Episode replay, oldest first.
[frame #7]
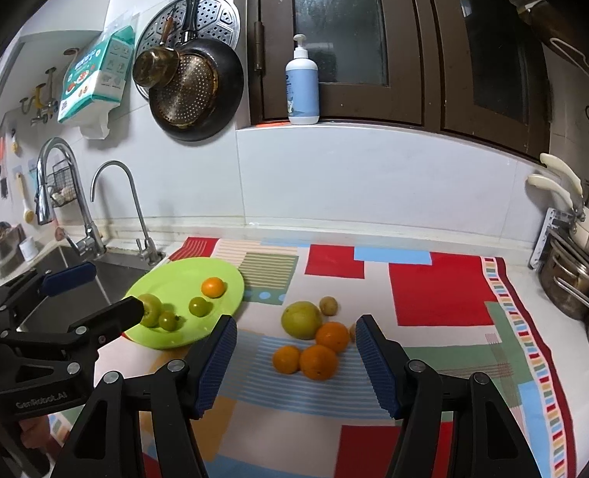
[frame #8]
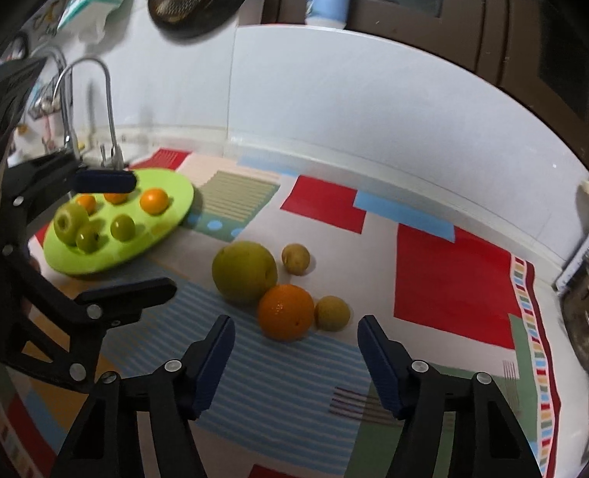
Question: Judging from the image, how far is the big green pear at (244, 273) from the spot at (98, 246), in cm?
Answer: Approx. 19.0 cm

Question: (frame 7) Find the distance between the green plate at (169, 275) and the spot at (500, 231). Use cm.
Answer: Approx. 71.5 cm

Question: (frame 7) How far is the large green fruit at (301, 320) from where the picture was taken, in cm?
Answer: Approx. 27.0 cm

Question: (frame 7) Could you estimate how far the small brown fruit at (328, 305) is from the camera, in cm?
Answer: Approx. 31.8 cm

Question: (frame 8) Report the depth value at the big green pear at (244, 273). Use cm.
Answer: Approx. 16.1 cm

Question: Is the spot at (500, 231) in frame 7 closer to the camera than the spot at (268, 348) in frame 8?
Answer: Nope

